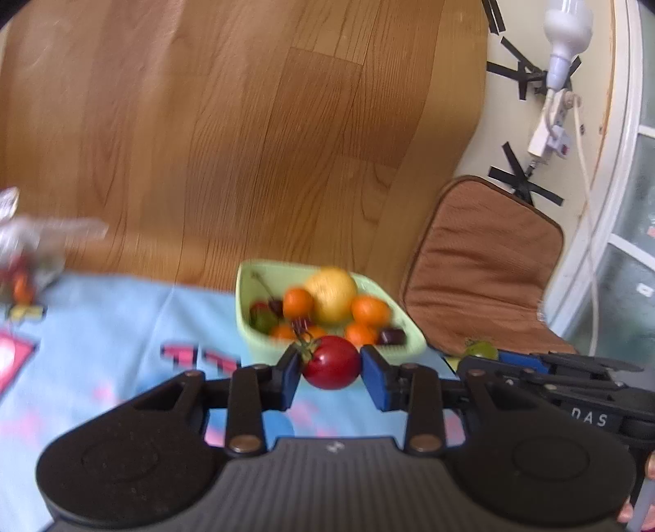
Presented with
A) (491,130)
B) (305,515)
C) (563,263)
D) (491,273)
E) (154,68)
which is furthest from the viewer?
(563,263)

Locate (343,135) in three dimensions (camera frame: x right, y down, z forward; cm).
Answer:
(1.0, -17.8, 34.1)

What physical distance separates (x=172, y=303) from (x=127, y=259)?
119 millimetres

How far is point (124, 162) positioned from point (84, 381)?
10.85 inches

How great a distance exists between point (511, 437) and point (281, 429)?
0.189 m

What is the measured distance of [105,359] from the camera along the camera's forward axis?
0.203 metres

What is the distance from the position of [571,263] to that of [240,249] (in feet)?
2.262

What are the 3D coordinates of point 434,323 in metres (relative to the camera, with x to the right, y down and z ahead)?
(0.143, 0.059, 0.422)

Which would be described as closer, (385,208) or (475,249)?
(385,208)

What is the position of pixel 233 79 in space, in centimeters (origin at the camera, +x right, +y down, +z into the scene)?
(-11.7, -23.4, 28.1)

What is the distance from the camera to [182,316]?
0.293 m

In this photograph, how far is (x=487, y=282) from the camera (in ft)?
1.635

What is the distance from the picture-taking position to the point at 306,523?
38 mm

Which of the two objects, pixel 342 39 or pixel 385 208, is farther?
pixel 385 208

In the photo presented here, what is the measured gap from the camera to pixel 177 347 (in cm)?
25.1

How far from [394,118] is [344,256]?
0.206 meters

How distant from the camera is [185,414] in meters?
0.066

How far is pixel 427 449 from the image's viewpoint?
0.182 feet

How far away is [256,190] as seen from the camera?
365 millimetres

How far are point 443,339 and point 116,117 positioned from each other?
1.705ft

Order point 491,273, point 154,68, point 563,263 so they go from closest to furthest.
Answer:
point 154,68 < point 491,273 < point 563,263

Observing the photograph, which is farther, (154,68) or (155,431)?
(154,68)

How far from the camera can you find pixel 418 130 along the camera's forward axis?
0.349 meters
